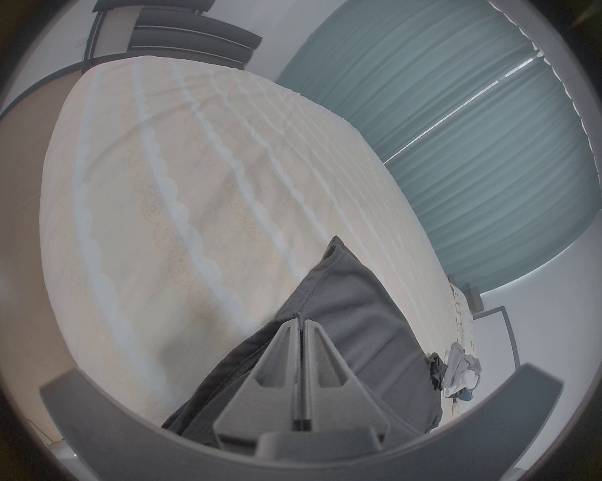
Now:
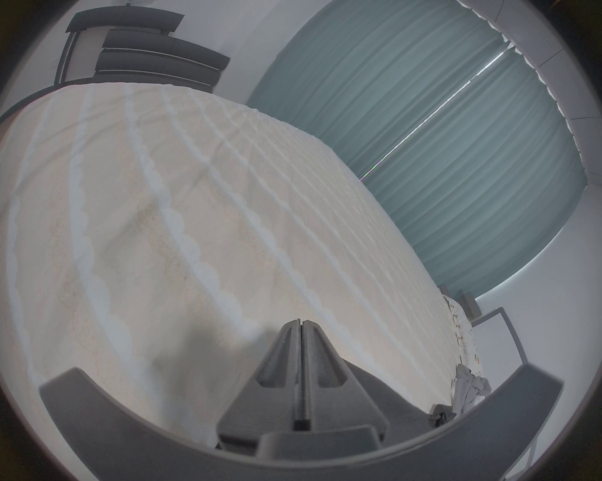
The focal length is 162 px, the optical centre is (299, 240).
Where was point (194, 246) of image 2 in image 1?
[289, 182]
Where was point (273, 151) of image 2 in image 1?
[317, 131]
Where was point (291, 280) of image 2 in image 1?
[337, 213]
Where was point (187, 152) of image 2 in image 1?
[268, 126]
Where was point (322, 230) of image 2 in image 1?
[353, 193]
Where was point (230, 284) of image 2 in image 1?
[309, 205]
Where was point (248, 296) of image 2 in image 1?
[317, 213]
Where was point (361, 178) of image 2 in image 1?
[384, 162]
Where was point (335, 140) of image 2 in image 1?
[362, 124]
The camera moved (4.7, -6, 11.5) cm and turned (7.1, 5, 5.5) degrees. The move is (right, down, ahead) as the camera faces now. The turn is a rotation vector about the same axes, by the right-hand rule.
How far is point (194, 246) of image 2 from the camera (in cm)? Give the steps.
Match in image 1: (289, 182)
Lens distortion: too large to triangulate
Depth: about 12.5 cm
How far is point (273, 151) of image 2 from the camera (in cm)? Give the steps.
Match in image 1: (317, 131)
Lens distortion: too large to triangulate
Depth: about 35.4 cm
